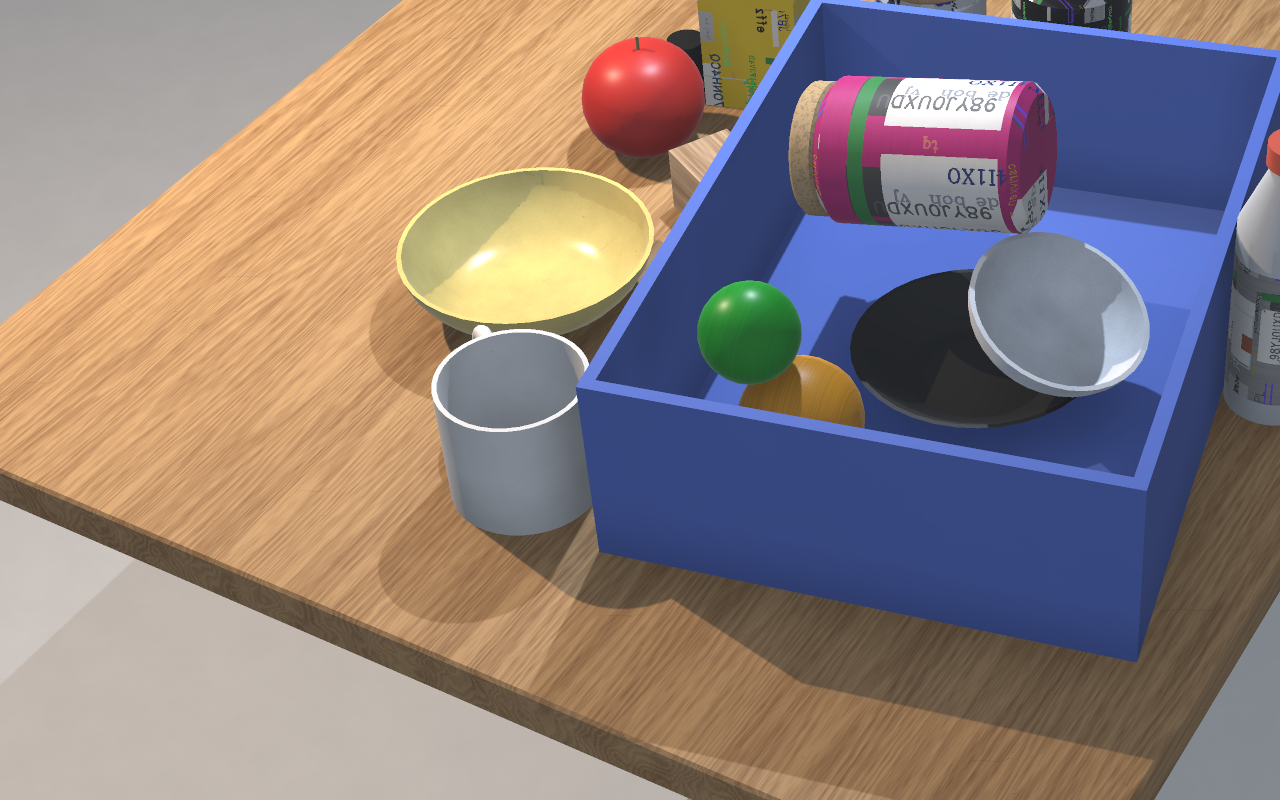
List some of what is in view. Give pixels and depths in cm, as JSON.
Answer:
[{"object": "jar", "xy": [925, 153], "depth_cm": 136.7}, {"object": "bowl", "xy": [526, 250], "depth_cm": 156.6}]

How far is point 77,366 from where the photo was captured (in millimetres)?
1525

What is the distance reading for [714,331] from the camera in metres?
1.307

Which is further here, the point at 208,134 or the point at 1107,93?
the point at 208,134

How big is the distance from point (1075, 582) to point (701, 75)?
57.1 centimetres

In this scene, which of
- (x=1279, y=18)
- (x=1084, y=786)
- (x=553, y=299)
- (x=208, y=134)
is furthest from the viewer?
(x=208, y=134)

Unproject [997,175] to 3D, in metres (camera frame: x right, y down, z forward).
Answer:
(0.198, -0.124, 1.351)

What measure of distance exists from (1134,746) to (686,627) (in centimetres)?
24.4

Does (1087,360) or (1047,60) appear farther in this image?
(1047,60)

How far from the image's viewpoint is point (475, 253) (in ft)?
5.119

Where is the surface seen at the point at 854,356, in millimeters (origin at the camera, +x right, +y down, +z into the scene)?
(125, -25, 1420)

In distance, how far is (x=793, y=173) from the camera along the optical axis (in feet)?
4.620

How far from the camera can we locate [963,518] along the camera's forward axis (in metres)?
1.234

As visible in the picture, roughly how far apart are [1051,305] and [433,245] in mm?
396

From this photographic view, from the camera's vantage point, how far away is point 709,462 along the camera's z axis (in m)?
1.276

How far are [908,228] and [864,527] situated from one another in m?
0.339

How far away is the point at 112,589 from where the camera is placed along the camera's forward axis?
2360mm

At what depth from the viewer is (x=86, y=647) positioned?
2.303 metres
